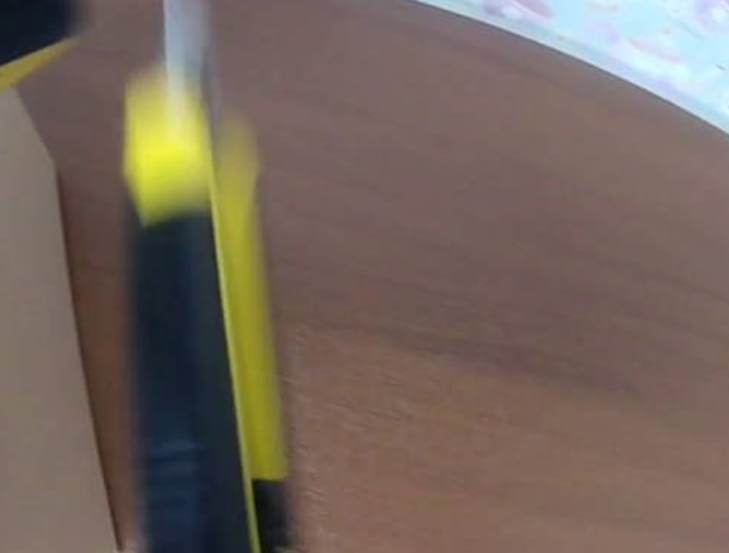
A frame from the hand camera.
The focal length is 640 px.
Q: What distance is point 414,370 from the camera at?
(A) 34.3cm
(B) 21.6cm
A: (A)
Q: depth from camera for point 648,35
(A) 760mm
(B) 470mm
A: (B)
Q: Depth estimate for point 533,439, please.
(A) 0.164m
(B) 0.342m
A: (B)
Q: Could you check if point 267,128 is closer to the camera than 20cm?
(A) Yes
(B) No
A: (B)
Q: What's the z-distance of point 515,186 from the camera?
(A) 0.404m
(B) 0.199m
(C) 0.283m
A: (A)
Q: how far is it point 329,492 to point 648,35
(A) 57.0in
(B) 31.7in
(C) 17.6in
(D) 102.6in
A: (C)
